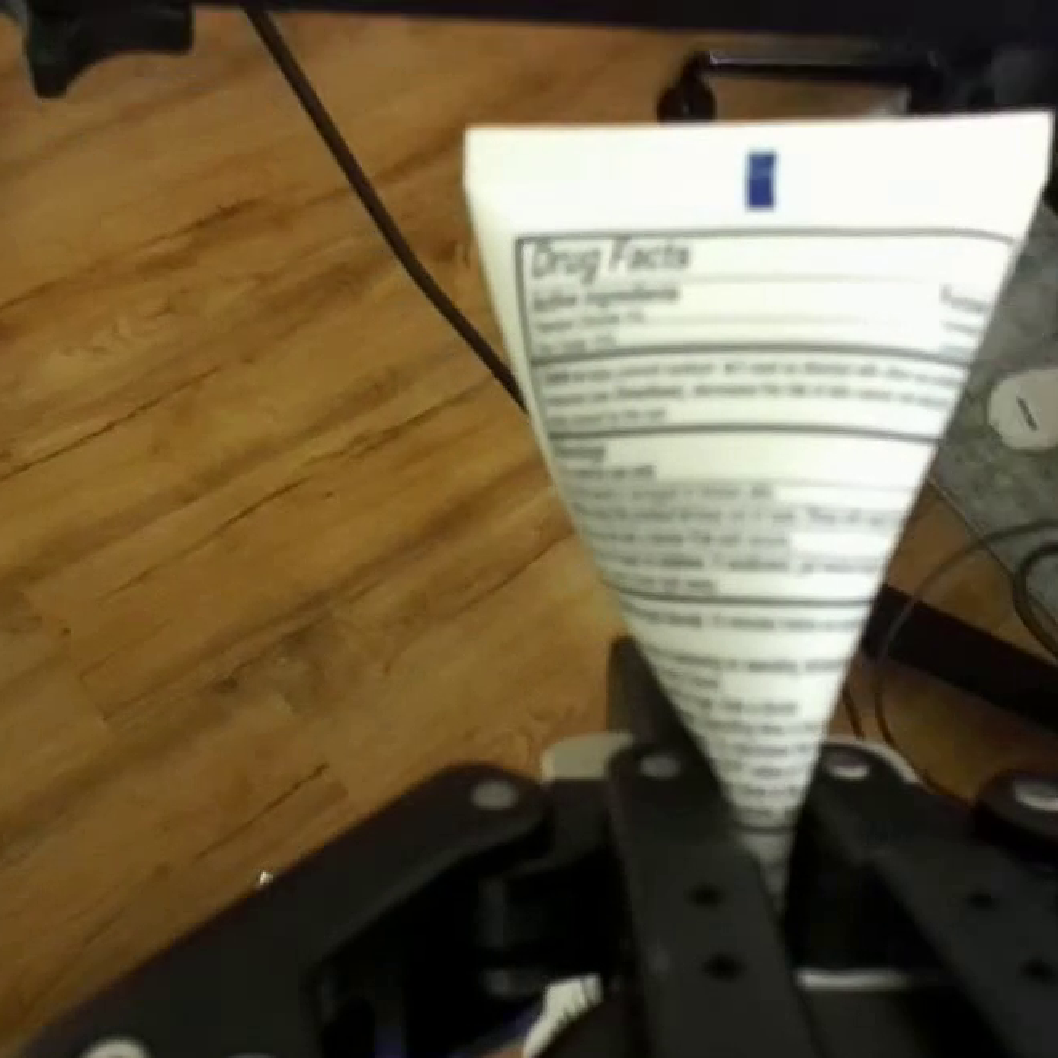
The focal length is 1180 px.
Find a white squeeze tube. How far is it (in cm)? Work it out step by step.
Position in the image: (744, 270)
Opposite edges: (757, 124), (779, 873)
Size in pixels = √((779 - 757)² + (873 - 124)²) = 749 px
True size ≈ 7.8 cm
Distance from the camera = focal length × true size / size in pixels = 1180 × 7.8 / 749 = 12.3 cm
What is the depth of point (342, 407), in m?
1.351
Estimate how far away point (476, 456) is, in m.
1.369
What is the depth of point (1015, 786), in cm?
12.2
